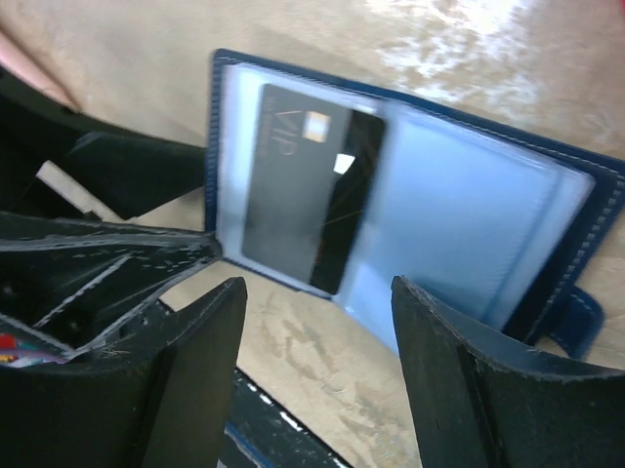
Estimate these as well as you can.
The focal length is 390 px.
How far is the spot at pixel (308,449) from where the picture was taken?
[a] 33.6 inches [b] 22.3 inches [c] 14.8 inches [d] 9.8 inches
[d]
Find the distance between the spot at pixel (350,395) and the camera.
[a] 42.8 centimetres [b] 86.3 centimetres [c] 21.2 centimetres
[c]
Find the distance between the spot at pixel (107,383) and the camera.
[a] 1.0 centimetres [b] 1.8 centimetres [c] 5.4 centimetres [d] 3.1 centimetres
[c]
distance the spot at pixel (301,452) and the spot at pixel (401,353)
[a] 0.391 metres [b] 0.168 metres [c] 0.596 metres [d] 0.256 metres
[b]
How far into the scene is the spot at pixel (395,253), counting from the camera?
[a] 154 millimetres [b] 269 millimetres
[a]
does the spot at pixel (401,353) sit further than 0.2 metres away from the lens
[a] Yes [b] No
[b]
